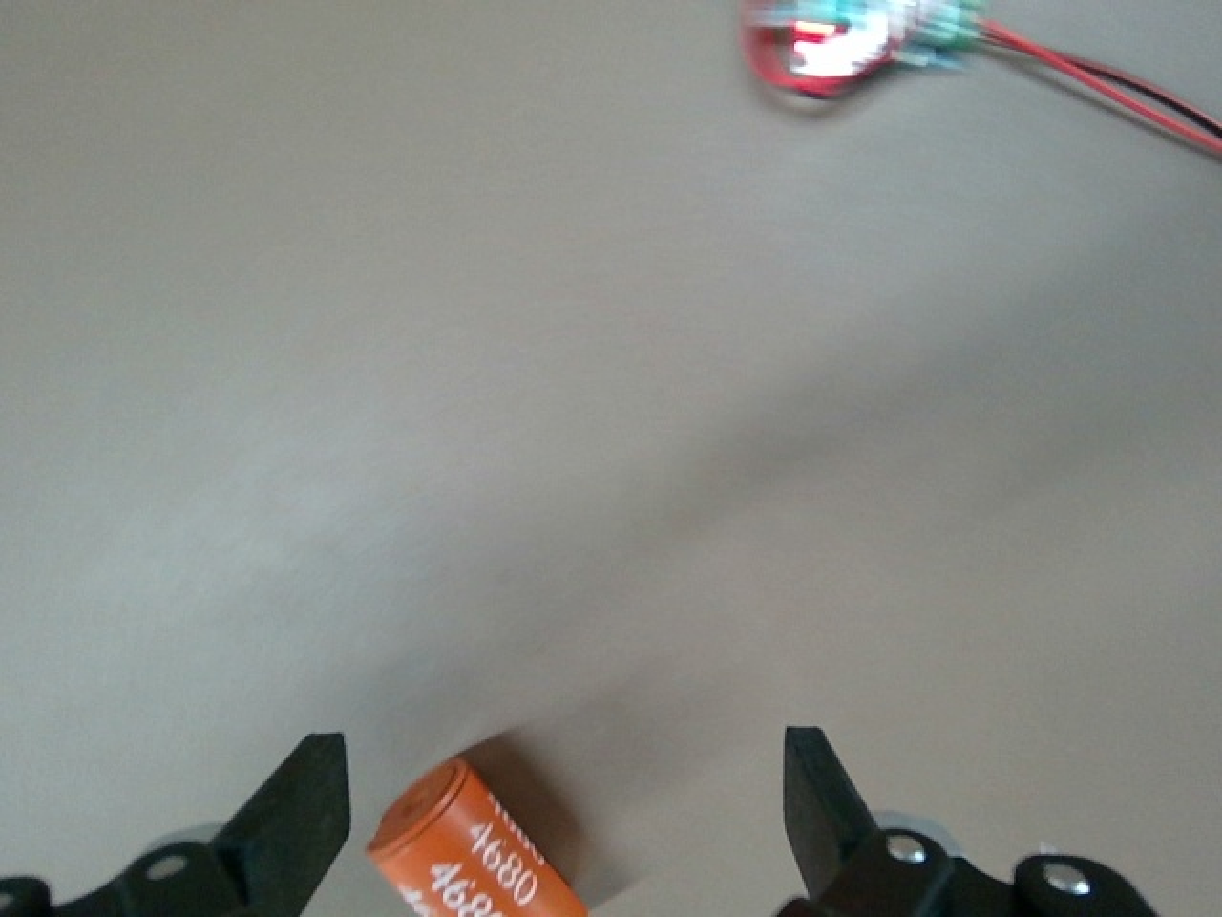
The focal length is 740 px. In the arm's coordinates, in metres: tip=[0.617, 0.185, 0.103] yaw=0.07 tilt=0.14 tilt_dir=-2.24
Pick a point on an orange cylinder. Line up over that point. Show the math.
Orange cylinder: pixel (447, 845)
Going straight down, the gripper lands at: (616, 577)
Error right in the picture ≈ -0.058 m
Error up in the picture ≈ -0.087 m
Picture right, in the arm's axes = (cos(yaw), sin(yaw)) = (cos(0.07), sin(0.07)) = (0.998, 0.070)
Picture up, in the arm's axes = (-sin(yaw), cos(yaw)) = (-0.070, 0.998)
Move = error right · picture right + error up · picture up = -0.058 · (0.998, 0.070) + (-0.087) · (-0.070, 0.998) = (-0.052, -0.091) m
Target = tip + move = (0.617, 0.185) + (-0.052, -0.091) = (0.565, 0.094) m
Length of the move = √((-0.052)² + (-0.091)²) = 0.105 m
Lined up before the move (within 0.02 m)? 0.105 ≥ 0.02, so no
